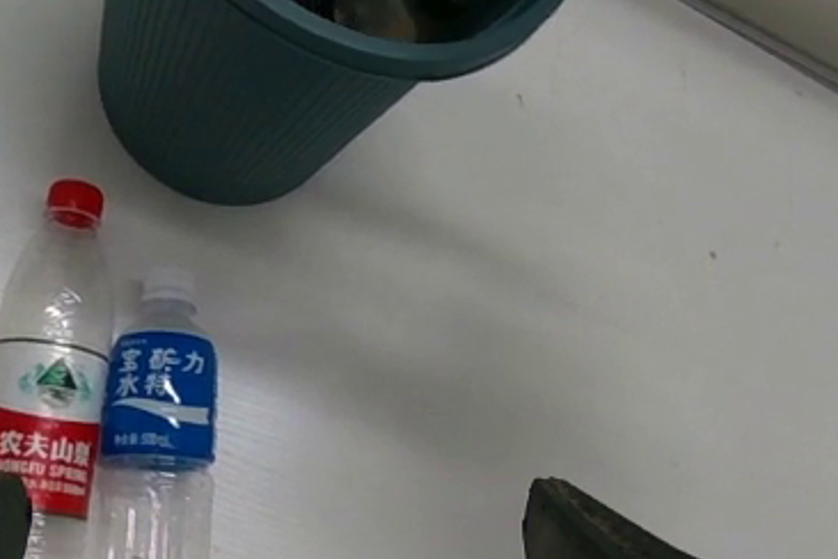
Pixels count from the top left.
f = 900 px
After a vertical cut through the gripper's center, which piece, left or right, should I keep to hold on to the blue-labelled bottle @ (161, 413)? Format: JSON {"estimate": "left"}
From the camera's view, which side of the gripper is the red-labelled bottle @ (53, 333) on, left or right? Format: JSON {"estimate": "left"}
